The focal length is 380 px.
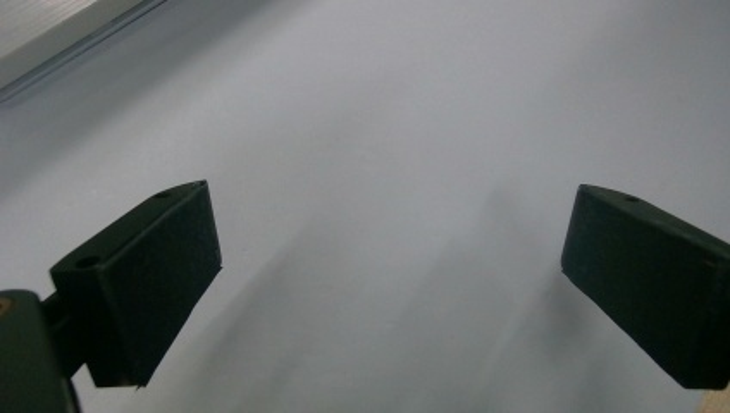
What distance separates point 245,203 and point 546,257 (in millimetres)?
101

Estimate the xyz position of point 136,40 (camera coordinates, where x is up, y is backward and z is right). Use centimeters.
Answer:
(7.5, -16.7, -10.3)

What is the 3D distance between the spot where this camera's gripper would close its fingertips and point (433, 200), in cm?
2.1

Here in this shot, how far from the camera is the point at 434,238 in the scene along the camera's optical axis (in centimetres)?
12.2

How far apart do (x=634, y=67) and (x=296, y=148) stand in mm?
139

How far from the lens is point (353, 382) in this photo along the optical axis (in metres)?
0.104

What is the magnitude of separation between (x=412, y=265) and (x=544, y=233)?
45 mm

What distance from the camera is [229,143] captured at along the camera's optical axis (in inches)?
5.57

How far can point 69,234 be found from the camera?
0.128m

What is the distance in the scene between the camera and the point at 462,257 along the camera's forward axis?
119 mm

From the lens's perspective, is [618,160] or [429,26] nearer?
[618,160]

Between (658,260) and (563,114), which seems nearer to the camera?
(658,260)

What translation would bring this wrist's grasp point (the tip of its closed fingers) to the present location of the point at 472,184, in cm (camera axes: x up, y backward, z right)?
(1.0, -1.8, 2.7)

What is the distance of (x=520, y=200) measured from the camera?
0.127 metres

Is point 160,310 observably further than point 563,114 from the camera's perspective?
No

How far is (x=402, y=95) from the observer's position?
14.9 cm

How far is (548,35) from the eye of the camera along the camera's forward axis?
15.9 cm

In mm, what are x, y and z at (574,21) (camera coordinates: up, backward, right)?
(81, -161, 91)

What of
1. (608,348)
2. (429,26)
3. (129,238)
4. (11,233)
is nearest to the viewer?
(129,238)

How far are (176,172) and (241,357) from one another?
71 mm

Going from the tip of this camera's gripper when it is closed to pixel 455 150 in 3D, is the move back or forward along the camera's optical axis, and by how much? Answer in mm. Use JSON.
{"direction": "forward", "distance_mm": 25}

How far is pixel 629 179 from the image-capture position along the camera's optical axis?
129 millimetres

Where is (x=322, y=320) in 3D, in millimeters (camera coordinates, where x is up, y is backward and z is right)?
(-34, -112, -13)

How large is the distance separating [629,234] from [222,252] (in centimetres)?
11.1

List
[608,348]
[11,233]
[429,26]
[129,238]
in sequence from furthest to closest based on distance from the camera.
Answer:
1. [429,26]
2. [11,233]
3. [608,348]
4. [129,238]

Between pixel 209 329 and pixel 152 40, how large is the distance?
13.4cm

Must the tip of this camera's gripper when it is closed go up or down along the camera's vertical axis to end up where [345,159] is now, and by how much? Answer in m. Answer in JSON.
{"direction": "up", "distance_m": 0.019}
